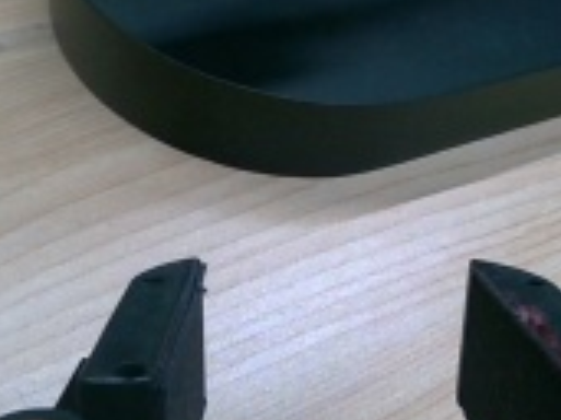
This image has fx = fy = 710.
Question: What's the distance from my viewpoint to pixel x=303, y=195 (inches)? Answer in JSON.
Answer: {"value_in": 8.3}

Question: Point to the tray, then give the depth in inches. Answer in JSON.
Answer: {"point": [392, 116], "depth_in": 8.0}

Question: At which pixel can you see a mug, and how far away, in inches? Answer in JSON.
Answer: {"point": null, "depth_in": null}

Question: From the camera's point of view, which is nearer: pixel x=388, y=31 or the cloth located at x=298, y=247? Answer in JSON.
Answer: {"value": null}

